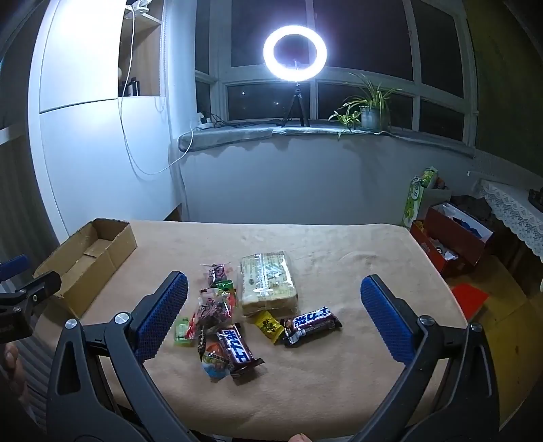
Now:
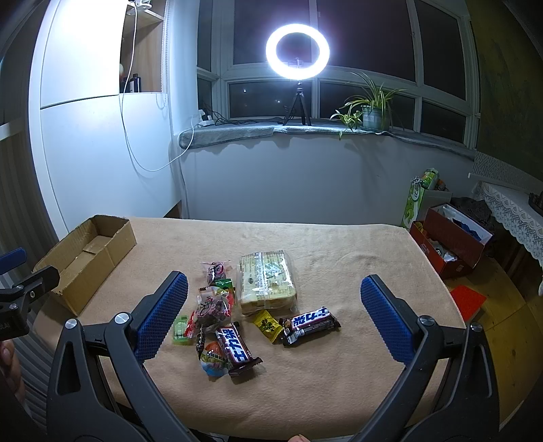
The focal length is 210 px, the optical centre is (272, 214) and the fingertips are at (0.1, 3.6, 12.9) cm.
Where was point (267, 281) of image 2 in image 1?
[268, 282]
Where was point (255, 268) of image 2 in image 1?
[255, 269]
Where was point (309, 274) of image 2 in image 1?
[309, 274]
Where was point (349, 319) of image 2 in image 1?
[350, 319]
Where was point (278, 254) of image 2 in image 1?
[279, 255]
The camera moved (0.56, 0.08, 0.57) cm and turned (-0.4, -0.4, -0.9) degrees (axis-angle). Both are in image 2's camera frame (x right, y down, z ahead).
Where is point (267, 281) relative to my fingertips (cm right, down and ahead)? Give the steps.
Same point in image 1: (268, 282)
Lens distortion: small
With the camera's turn undone = (268, 282) rotated by (0.4, 0.4, 0.9) degrees = (268, 280)
Parallax in x = 268 - 267 = 1 px, too small to triangulate
Depth ≈ 29.3 cm
Right of the camera ≈ -0.7 cm
Down from the camera ≈ 9.7 cm
Offset = (right, down, depth) - fingertips = (-0.7, 9.7, 29.3) - (0.1, 3.6, 12.9) = (-0.8, 6.1, 16.4) cm
If I closed now, would that point be between the fingertips? no
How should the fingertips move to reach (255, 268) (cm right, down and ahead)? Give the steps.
Same point in image 1: (255, 269)
Lens distortion: small
With the camera's turn undone = (255, 269) rotated by (0.4, 0.4, 0.9) degrees = (256, 267)
Parallax in x = 256 - 255 = 1 px, too small to triangulate
Depth ≈ 31.7 cm
Right of the camera ≈ -2.6 cm
Down from the camera ≈ 8.4 cm
Offset = (right, down, depth) - fingertips = (-2.6, 8.4, 31.7) - (0.1, 3.6, 12.9) = (-2.7, 4.8, 18.8) cm
If I closed now, would that point be between the fingertips? no
